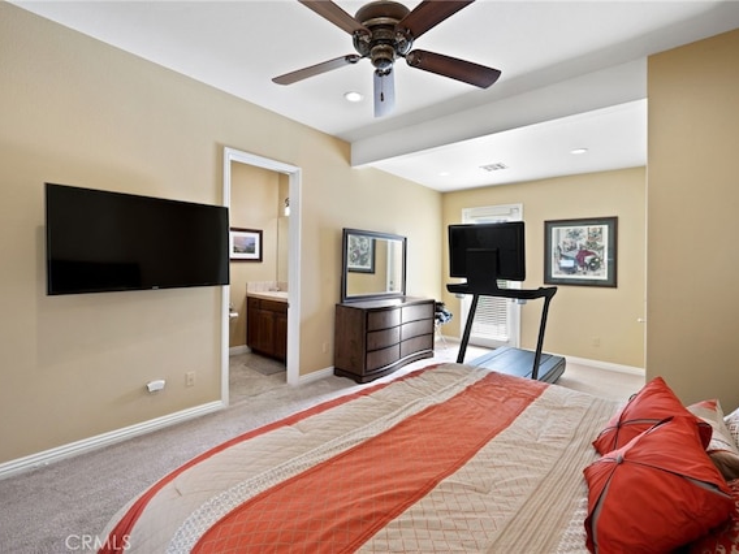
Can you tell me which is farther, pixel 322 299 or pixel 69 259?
pixel 322 299

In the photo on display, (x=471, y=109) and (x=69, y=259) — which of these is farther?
(x=471, y=109)

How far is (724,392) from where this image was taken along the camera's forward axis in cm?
213

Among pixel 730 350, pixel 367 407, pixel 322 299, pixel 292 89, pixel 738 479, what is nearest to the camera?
pixel 738 479

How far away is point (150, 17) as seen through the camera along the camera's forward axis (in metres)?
2.20

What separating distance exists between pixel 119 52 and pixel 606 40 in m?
3.36

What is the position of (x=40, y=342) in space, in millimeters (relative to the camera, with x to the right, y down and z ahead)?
(-2091, 419, 2245)

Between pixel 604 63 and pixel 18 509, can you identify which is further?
pixel 604 63

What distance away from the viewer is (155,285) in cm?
262

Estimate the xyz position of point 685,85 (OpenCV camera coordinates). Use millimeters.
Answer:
(2035, -1237, 2255)

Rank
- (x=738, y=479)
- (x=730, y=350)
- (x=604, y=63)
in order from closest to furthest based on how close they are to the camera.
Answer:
(x=738, y=479), (x=730, y=350), (x=604, y=63)

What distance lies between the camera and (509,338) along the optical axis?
5.49 metres

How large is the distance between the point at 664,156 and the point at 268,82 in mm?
2980

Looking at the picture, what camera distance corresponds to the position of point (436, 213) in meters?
6.12

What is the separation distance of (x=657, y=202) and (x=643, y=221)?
250 centimetres

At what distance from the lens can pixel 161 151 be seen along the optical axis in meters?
2.76

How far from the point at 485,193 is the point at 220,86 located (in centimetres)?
422

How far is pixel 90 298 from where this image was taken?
7.95 ft

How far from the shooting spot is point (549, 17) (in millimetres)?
2097

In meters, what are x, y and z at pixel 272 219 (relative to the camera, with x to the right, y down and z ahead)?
(-1.54, -0.92, 5.58)

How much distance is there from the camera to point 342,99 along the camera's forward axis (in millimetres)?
3183

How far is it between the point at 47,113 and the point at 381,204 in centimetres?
346

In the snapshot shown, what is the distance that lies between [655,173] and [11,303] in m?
4.18
